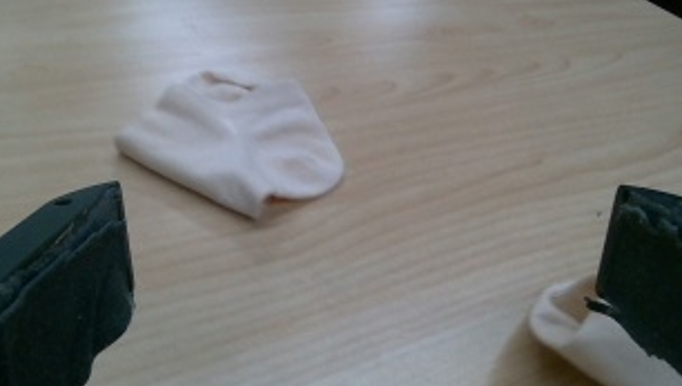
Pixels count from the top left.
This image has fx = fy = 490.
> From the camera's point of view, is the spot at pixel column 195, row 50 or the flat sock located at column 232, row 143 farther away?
The spot at pixel column 195, row 50.
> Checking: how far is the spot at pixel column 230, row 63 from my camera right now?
Around 31.2 cm.
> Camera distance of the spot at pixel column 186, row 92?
Around 24.1 cm.
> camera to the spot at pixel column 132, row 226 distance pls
Around 20.6 cm.
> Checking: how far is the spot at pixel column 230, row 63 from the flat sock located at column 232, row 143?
Around 10.0 cm.
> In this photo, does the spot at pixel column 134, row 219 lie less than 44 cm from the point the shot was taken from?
Yes.
